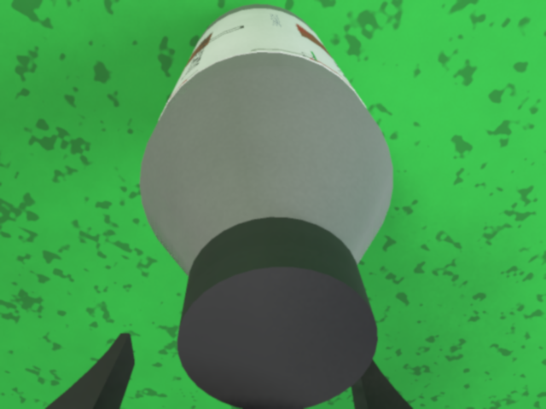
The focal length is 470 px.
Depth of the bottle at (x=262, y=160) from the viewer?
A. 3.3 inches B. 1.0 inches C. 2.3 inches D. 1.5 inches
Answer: A
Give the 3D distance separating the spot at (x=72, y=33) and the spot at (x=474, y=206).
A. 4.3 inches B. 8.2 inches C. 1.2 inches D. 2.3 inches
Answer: B
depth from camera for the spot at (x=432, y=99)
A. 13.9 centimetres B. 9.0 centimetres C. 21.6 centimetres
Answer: C
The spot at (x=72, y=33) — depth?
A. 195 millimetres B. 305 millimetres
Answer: A
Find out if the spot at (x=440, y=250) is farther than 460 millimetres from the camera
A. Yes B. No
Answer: B
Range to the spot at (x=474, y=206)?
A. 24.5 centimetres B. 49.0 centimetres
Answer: A
